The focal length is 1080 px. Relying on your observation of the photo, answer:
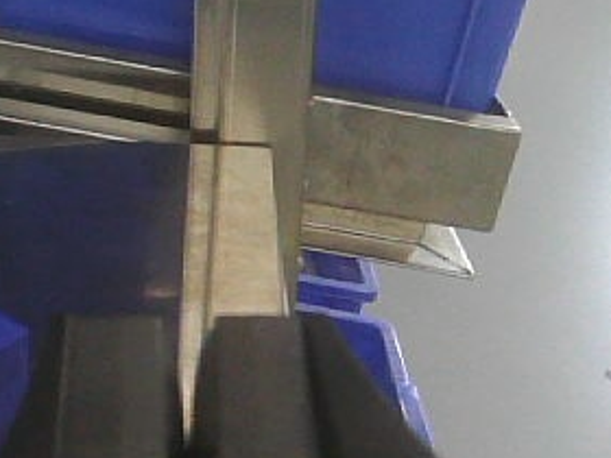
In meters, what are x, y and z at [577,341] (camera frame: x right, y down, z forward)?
(0.448, 0.182, 1.909)

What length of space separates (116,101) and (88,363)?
1.670ft

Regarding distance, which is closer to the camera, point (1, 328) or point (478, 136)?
point (1, 328)

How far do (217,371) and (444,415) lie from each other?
1617 mm

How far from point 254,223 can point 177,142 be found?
10.1 cm

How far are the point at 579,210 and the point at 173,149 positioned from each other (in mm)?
1938

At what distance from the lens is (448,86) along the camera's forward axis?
2.091 feet

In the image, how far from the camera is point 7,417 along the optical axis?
277 millimetres

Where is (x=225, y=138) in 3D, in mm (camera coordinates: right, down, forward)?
(-42, -48, 575)

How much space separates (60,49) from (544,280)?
162.5 cm

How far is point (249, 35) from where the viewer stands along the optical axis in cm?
54.9

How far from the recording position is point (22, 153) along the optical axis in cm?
54.5

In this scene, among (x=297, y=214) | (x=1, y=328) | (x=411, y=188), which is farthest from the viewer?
(x=411, y=188)

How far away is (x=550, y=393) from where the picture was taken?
1765 mm

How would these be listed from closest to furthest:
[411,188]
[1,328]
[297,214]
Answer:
[1,328]
[297,214]
[411,188]

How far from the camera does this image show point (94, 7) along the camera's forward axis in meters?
0.605

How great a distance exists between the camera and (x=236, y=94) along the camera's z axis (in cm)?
56.3

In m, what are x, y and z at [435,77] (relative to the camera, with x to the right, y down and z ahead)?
(0.076, -0.089, 0.635)

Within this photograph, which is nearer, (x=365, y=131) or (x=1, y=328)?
(x=1, y=328)

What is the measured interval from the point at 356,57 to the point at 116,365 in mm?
537

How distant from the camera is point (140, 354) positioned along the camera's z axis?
0.107 metres

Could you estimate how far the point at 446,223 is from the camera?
2.149 feet
